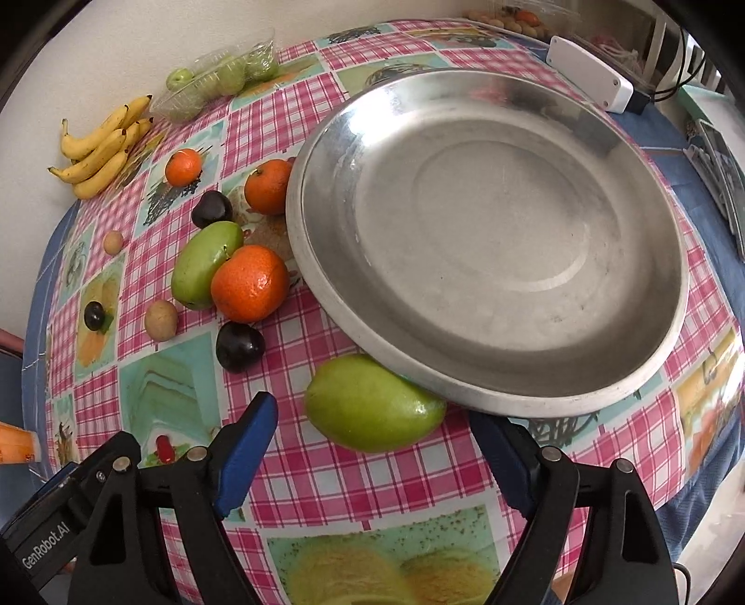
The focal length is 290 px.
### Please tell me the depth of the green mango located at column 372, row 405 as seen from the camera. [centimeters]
The depth is 9 cm.

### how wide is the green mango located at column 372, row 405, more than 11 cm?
No

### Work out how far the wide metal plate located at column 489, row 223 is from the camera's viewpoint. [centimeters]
Estimated at 14 cm.

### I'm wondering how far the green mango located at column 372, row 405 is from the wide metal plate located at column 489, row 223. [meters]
Looks like 0.11 m.

